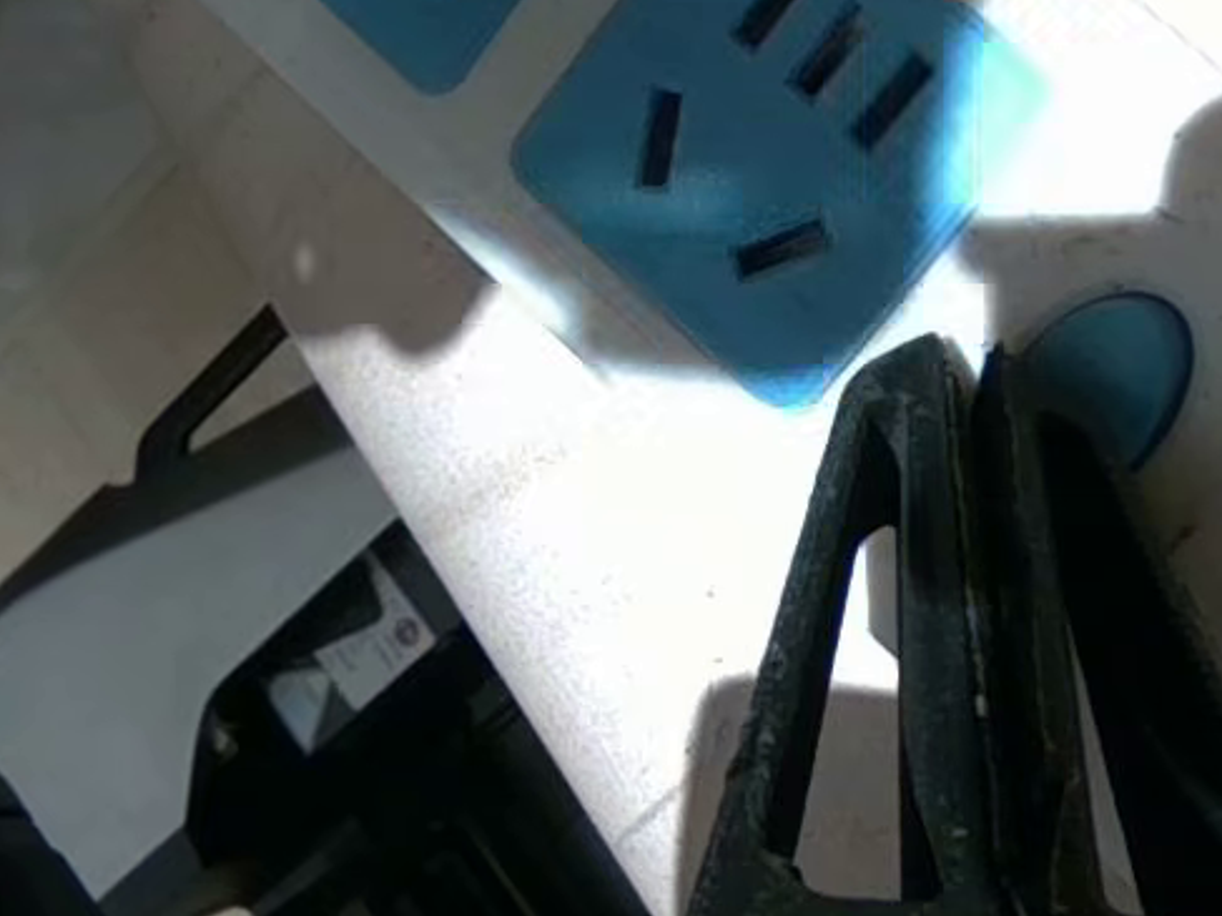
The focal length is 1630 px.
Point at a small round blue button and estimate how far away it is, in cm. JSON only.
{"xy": [1112, 365], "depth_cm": 12.9}
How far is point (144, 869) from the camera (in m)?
0.828
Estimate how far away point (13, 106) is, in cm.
114.2
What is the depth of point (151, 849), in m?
0.821
